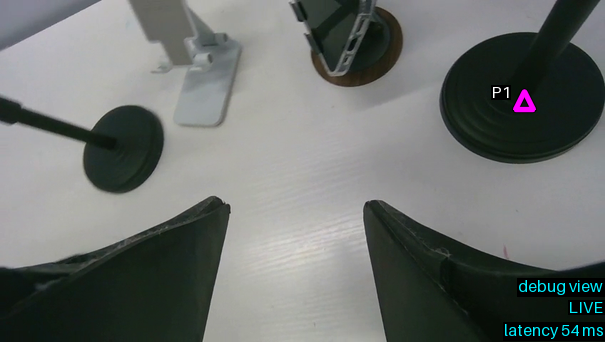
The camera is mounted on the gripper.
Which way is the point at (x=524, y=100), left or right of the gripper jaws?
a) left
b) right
b
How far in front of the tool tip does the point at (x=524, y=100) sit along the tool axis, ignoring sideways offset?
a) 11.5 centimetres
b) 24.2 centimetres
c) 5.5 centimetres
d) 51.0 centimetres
a
